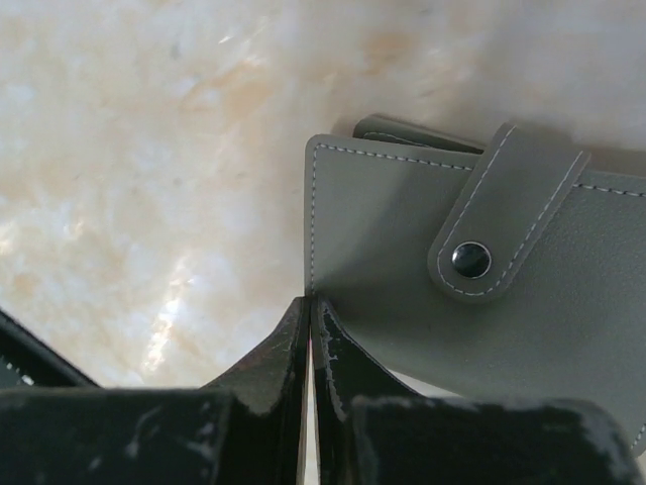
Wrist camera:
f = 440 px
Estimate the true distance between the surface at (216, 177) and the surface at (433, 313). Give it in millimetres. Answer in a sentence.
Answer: The distance from the surface at (216, 177) to the surface at (433, 313) is 89 millimeters.
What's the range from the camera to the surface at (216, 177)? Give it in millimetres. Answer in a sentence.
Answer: By my estimate, the surface at (216, 177) is 158 millimeters from the camera.
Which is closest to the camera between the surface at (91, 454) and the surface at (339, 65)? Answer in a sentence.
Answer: Of the surface at (91, 454) and the surface at (339, 65), nearest the camera position is the surface at (91, 454).
